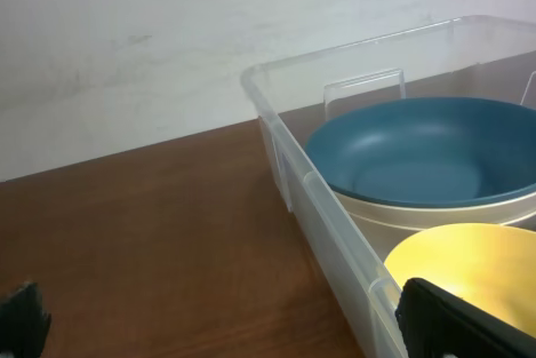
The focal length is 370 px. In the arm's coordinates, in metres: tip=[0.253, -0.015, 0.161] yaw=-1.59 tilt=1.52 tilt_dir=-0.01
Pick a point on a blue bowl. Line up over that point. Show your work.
Blue bowl: pixel (439, 167)
Spot straight below the gripper: below the image
Gap right in the image ≈ 0.189 m
Gap up in the image ≈ 0.257 m
Image right, in the arm's axes = (cos(yaw), sin(yaw)) = (cos(-1.59), sin(-1.59)) = (-0.019, -1.000)
Image up, in the arm's axes = (-sin(yaw), cos(yaw)) = (1.000, -0.019)
Move = gap right * image right + gap up * image up = 0.189 * (-0.019, -1.000) + 0.257 * (1.000, -0.019) = (0.253, -0.194) m
Target = tip + move = (0.253, -0.015) + (0.253, -0.194) = (0.506, -0.209) m
Length of the move = sqrt(0.253^2 + (-0.194)^2) = 0.319 m
Already lined up (within 0.02 m)? 0.319 >= 0.02, so no
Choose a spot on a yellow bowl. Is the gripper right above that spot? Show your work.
Yellow bowl: pixel (494, 271)
Spot straight below the gripper: below the image
Gap right in the image ≈ 0.152 m
Gap up in the image ≈ 0.110 m
Image right, in the arm's axes = (cos(yaw), sin(yaw)) = (cos(-1.59), sin(-1.59)) = (-0.019, -1.000)
Image up, in the arm's axes = (-sin(yaw), cos(yaw)) = (1.000, -0.019)
Move = gap right * image right + gap up * image up = 0.152 * (-0.019, -1.000) + 0.110 * (1.000, -0.019) = (0.107, -0.154) m
Target = tip + move = (0.253, -0.015) + (0.107, -0.154) = (0.360, -0.169) m
Length of the move = sqrt(0.107^2 + (-0.154)^2) = 0.188 m
Lined up (within 0.02 m)? 0.188 >= 0.02, so no
